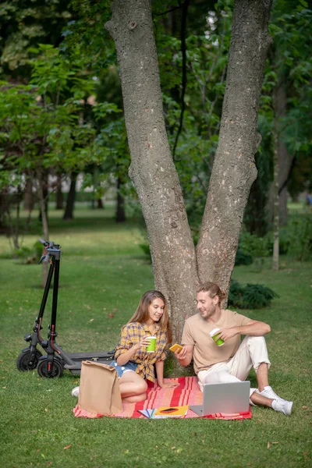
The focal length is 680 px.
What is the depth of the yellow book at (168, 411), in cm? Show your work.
Endpoints: (153, 413), (187, 411)
Real span ~ 28.4 cm
Span in pixels = sqrt((187 - 153)**2 + (413 - 411)**2) = 34 px
Distance from the camera = focal length * real span / span in pixels = 680 * 28.4 / 34 = 568.0 cm
